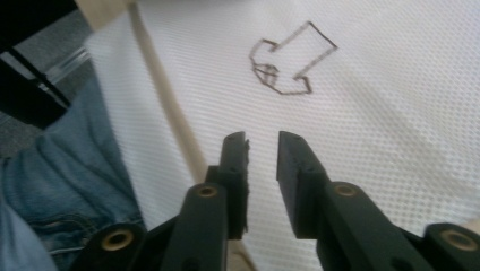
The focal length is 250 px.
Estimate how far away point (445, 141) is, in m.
0.15
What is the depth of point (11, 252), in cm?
22.6
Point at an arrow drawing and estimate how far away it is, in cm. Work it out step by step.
Location: (291, 59)
Edges: (270, 88), (311, 21)
Size in pixels = √((311 - 270)² + (88 - 21)²) = 79 px
Physical size ≈ 6.7 cm
Distance = focal length × physical size / size in pixels = 250 × 6.7 / 79 = 21.2 cm
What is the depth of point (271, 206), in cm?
16.0
